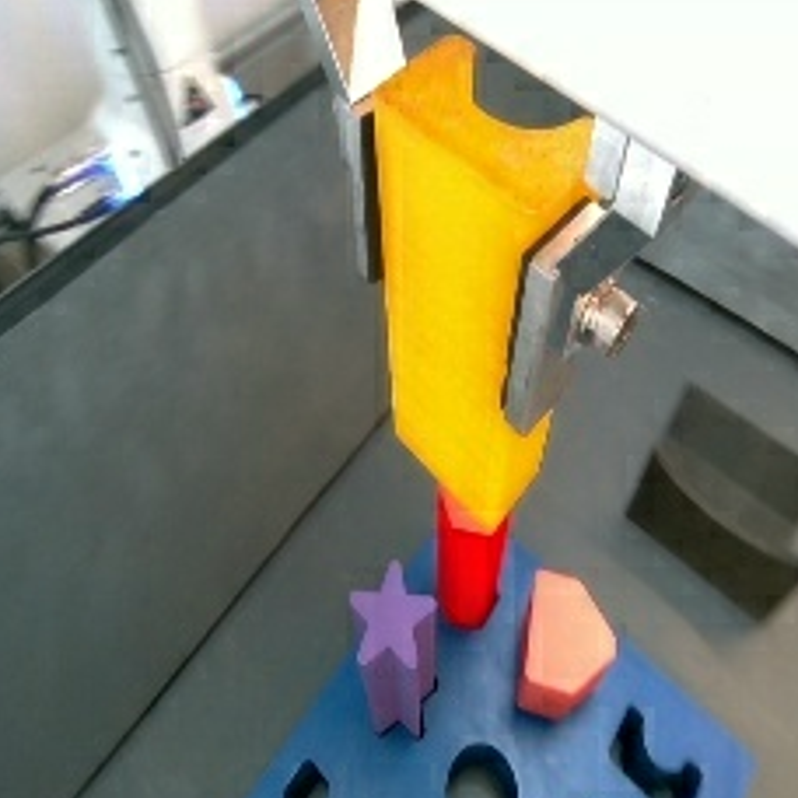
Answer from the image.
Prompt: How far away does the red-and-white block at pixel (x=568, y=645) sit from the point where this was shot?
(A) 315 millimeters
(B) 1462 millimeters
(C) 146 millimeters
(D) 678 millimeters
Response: A

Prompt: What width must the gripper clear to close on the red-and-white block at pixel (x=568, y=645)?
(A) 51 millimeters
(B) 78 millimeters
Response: A

